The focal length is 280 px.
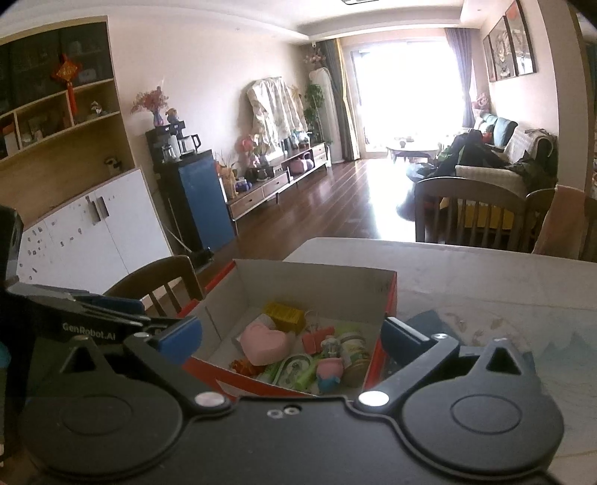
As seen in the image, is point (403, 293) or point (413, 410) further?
point (403, 293)

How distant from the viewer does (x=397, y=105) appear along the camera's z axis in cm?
373.6

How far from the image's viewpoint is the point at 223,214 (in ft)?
7.796

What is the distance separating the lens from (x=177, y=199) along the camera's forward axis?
206.3 centimetres

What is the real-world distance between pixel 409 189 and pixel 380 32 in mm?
2807

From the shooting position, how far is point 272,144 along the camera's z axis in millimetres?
3258

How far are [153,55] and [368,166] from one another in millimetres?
3325

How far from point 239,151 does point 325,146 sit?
1.637 meters

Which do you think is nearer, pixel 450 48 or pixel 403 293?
pixel 403 293

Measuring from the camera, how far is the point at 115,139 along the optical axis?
1.630m

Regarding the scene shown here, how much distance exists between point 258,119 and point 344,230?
175.9cm

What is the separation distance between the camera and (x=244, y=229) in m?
2.725

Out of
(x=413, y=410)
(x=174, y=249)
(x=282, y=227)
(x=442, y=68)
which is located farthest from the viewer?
(x=442, y=68)

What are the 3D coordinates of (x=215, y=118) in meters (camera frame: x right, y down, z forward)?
(-0.818, -1.477, 2.569)

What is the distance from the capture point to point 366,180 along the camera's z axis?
3.463 meters

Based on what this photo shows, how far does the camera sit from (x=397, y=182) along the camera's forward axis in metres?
3.179

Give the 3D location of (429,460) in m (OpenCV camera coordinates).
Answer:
(0.025, 0.038, 0.037)

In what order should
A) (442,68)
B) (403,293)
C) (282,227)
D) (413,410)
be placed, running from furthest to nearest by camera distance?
(442,68)
(282,227)
(403,293)
(413,410)

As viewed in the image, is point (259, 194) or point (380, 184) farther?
point (380, 184)

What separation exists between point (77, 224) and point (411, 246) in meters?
1.766

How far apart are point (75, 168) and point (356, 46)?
435.8cm

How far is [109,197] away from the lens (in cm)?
149.7

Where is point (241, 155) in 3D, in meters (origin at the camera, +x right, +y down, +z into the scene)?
(-0.591, -1.192, 2.993)
